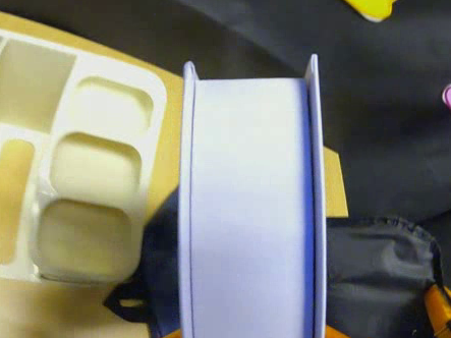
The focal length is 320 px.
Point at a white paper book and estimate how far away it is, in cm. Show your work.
Position in the image: (250, 216)
Endpoints: (180, 276), (325, 276)
Apparent size = 325 - 180 = 145 px
Real size ~ 4.3 cm
Distance from the camera = focal length * real size / apparent size = 320 * 4.3 / 145 = 9.5 cm
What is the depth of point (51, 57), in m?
0.241
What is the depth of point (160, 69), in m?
0.555
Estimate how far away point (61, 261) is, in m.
0.236
